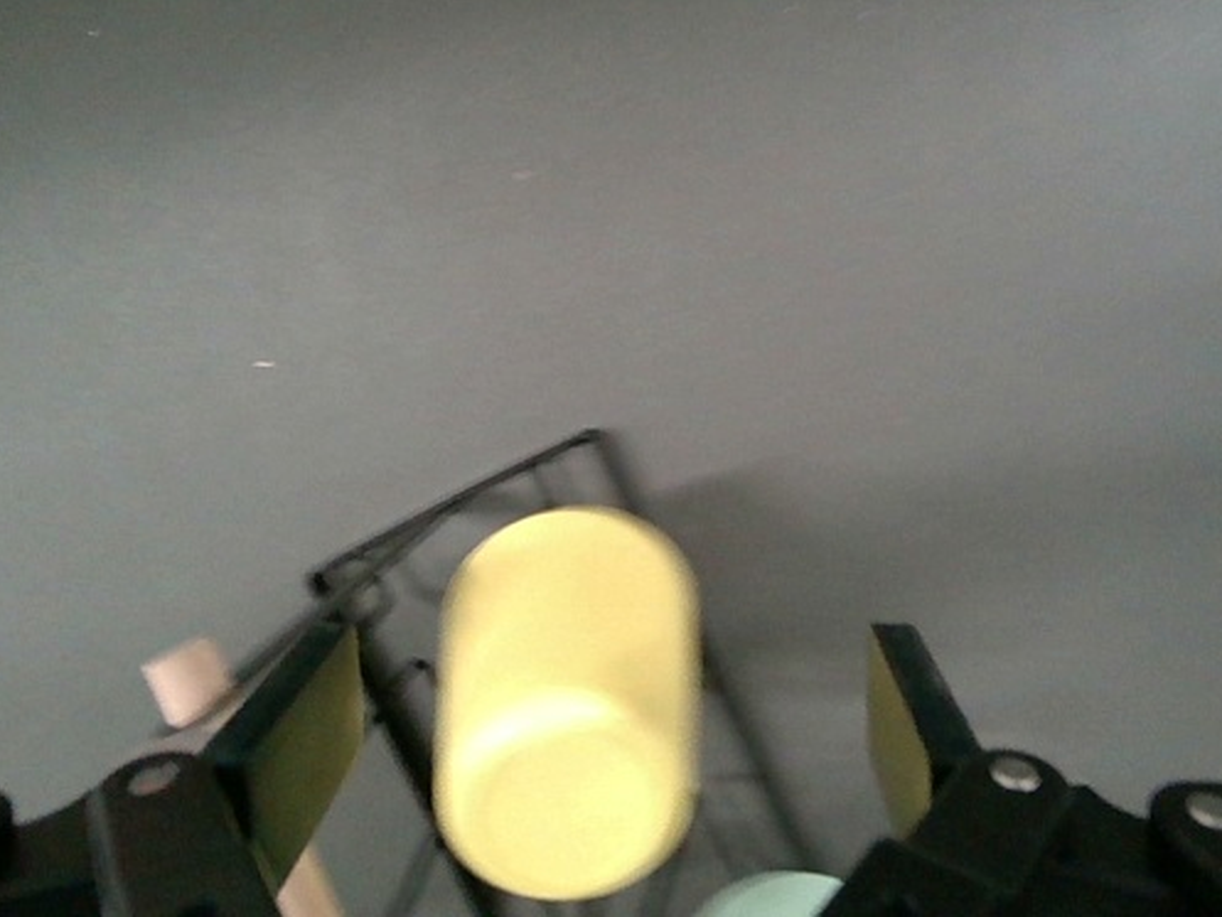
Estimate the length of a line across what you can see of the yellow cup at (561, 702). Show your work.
Actual size ≈ 6.6 cm
Endpoints: (440, 697), (698, 708)
Size in pixels = sqrt((698 - 440)^2 + (708 - 697)^2) = 258 px
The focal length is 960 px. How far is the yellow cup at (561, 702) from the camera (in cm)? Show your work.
Depth = focal length * actual size / size in pixels = 960 * 6.6 / 258 = 24.6 cm
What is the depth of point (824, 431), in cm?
36.3
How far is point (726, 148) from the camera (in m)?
0.36
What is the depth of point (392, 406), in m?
0.38
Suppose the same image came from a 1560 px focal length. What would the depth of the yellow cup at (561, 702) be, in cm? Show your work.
Depth = focal length * actual size / size in pixels = 1560 * 6.6 / 258 = 39.9 cm
